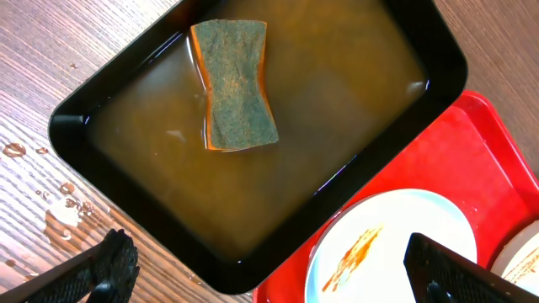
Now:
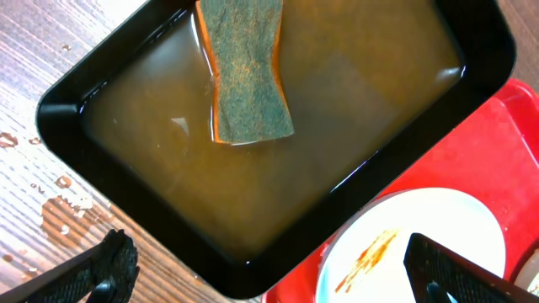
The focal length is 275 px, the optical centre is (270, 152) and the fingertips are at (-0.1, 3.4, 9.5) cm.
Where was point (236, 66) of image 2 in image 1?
[226, 81]
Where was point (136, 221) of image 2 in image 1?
[136, 222]
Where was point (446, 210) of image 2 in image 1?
[421, 210]
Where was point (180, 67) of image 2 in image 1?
[176, 83]
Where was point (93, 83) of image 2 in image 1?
[99, 97]
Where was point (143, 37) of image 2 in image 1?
[144, 56]
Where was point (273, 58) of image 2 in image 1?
[259, 74]
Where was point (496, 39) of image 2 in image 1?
[451, 57]
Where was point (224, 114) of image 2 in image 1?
[216, 123]
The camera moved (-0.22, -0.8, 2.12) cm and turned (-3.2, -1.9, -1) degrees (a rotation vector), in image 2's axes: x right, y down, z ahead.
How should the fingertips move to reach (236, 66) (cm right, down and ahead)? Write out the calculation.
Same point in image 1: (226, 81)
Lens distortion: small
With the camera's turn undone = (226, 81) rotated by (3.2, 1.9, 1) degrees = (236, 64)
Disparity in y = 64 − 66 = -2 px, too small to triangulate
Depth ≈ 16.7 cm
Right of the camera = (x − centre x) × depth ÷ focal length = (236 − 270) × 16.7 ÷ 275 = -2.1 cm
Down from the camera = (y − centre y) × depth ÷ focal length = (66 − 152) × 16.7 ÷ 275 = -5.2 cm
From the fingertips = (right, down, depth) − fingertips = (-2.1, -5.2, 16.7) − (-0.1, 3.4, 9.5) = (-2.0, -8.6, 7.2) cm
Between the fingers? no
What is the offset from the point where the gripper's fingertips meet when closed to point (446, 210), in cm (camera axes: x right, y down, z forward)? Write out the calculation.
Same point in image 1: (421, 210)
Lens distortion: small
With the camera's turn undone = (421, 210) rotated by (3.2, 1.9, 1) degrees = (430, 198)
Disparity in x = 430 − 446 = -16 px
Pixels from centre = 430 − 270 = 160 px
Depth = (focal length × move right − pixels from centre × move ahead) ÷ disparity = (275 × (-0.22) − 160 × 2.12) ÷ (-16) = (-60.5 − 339.2) ÷ (-16) = -399.7 ÷ (-16) = 25.0 cm
Right of the camera ≈ 16.3 cm
Down from the camera ≈ 5.4 cm
From the fingertips = (right, down, depth) − fingertips = (16.3, 5.4, 25.0) − (-0.1, 3.4, 9.5) = (16.4, 2.0, 15.5) cm
Between the fingers? no
